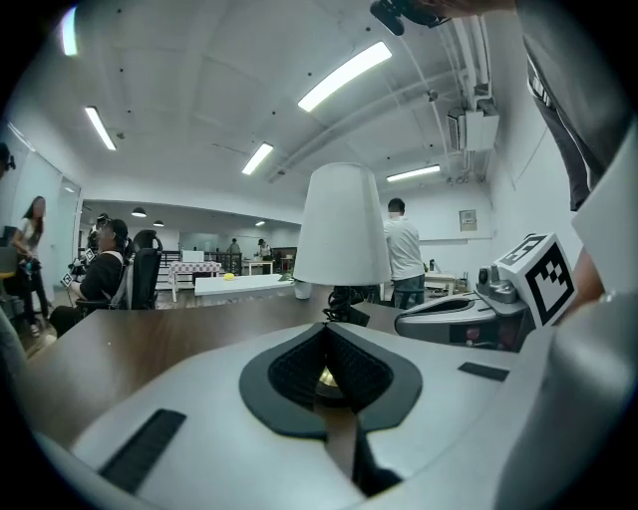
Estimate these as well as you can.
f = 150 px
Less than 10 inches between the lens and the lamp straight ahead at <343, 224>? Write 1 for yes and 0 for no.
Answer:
1
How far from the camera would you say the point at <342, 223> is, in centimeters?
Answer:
Approx. 18.4 centimeters
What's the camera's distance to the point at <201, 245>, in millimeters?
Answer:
Approx. 4242 millimeters
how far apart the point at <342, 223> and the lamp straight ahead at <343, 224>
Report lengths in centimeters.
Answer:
Approx. 0.2 centimeters
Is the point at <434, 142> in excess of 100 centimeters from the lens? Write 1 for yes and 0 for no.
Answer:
1
